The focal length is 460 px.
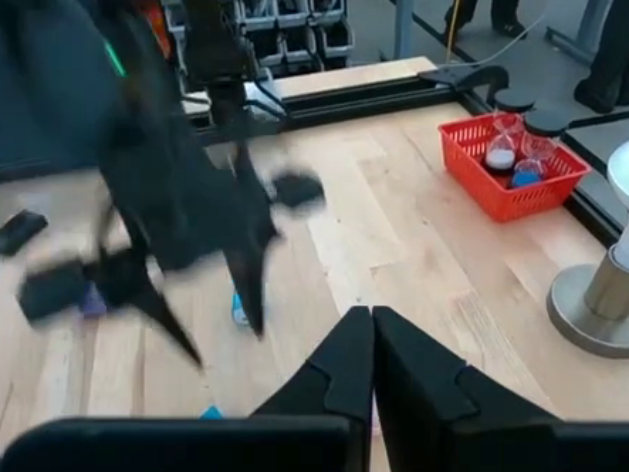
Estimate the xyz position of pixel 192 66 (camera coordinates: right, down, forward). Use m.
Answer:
(-0.159, -0.222, 0.607)

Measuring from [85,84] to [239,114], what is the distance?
0.53m

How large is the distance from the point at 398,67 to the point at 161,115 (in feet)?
2.28

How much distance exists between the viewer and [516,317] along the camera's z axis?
42.9 cm

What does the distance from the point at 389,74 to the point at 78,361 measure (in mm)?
665

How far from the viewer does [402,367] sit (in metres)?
0.07

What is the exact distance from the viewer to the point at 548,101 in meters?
2.47

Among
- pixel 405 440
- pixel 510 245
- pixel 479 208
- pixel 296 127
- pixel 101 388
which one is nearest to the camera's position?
pixel 405 440

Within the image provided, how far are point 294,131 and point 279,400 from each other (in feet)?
2.21

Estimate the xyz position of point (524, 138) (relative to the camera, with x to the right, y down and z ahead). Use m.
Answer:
(0.245, -0.113, 0.531)

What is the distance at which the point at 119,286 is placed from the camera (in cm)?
25.4

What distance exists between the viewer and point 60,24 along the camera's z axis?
0.536 ft

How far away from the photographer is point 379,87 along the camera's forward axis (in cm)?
75.9

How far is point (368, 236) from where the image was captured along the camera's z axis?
527 millimetres

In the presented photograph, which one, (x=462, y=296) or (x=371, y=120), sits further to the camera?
(x=371, y=120)

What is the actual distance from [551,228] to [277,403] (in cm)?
53.0

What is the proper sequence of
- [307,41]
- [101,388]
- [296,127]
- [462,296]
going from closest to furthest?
[101,388] → [462,296] → [296,127] → [307,41]

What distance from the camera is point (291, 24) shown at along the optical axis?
7.133 feet

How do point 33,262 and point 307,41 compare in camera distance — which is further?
point 307,41

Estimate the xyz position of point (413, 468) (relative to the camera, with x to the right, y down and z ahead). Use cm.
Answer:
(1.6, 3.6, 7.1)

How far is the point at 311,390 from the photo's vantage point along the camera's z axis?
0.212 ft

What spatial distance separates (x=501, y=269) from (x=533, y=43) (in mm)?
3165

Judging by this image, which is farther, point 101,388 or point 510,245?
point 510,245
